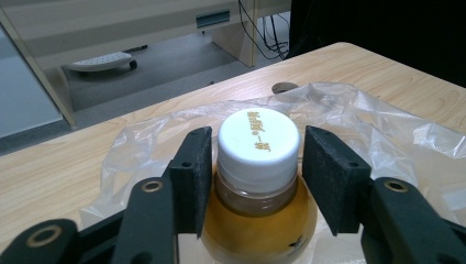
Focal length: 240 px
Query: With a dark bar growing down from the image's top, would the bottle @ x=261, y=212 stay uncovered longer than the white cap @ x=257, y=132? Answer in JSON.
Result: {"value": "yes"}
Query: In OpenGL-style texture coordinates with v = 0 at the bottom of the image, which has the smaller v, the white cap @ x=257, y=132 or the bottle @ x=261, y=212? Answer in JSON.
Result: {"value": "the bottle"}
